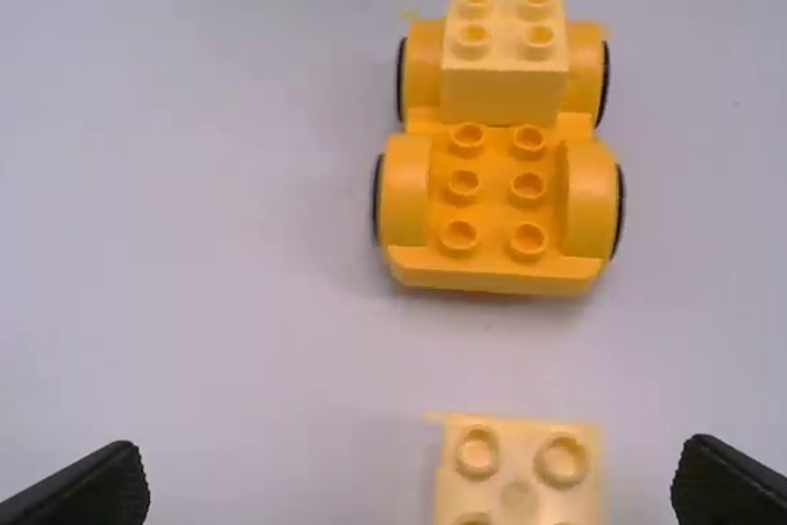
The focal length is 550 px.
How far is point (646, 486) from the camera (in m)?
0.122
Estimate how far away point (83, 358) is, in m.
0.147
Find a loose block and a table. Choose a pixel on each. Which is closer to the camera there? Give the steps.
Loose block: at (519, 501), depth: about 10.5 cm
Table: at (201, 280), depth: about 15.8 cm
Comparison: 10.5 < 15.8
Closer: loose block
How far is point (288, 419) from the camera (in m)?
0.135
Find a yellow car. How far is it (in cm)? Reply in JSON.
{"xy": [495, 266], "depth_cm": 13.1}
